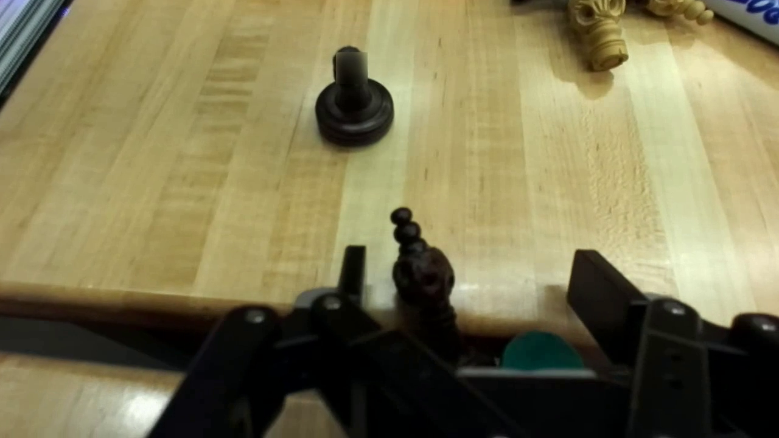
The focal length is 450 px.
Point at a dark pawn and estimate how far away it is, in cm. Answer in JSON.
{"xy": [354, 116], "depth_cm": 19.7}
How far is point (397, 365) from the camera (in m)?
0.09
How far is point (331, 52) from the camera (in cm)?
23.5
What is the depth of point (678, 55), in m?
0.23
